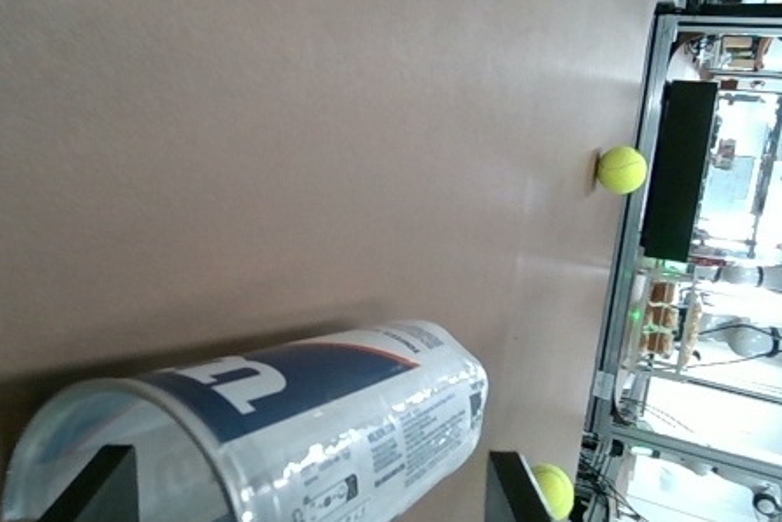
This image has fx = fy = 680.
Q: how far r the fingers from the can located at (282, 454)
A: 0.012 metres.
